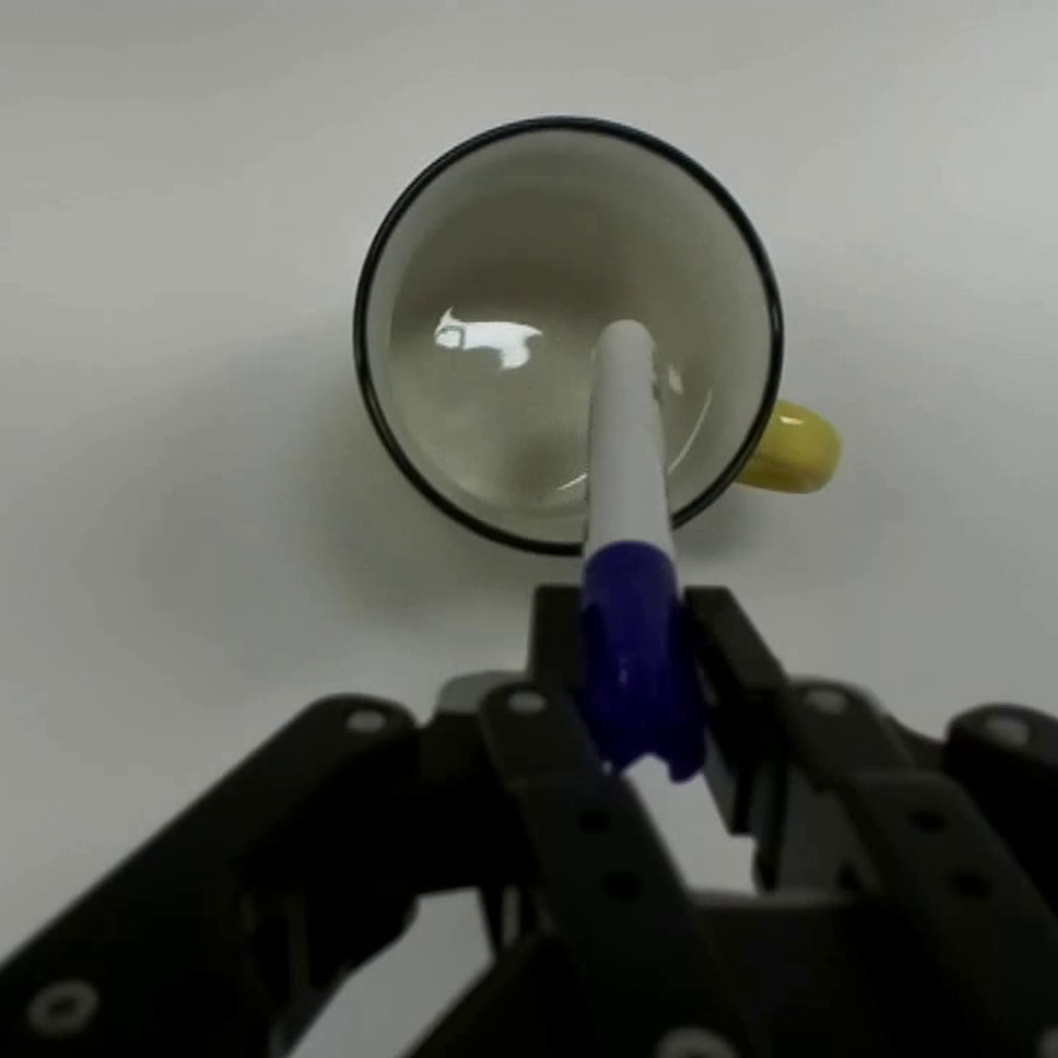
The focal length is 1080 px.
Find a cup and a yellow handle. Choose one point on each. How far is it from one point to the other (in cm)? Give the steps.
Cup: at (560, 229), depth ≈ 28.6 cm
Yellow handle: at (795, 453), depth ≈ 26.3 cm
Gap in the image plane ≈ 8.2 cm
Depth gap = 28.6 − 26.3 = 2.3 cm
Distance = √(gap in the image plane² + depth gap²) = √(8.2² + 2.3²) = 8.5 cm
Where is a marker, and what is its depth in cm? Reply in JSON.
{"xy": [639, 663], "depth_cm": 15.4}
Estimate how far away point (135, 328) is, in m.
0.314
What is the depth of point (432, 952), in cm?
31.5
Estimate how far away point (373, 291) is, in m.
0.235
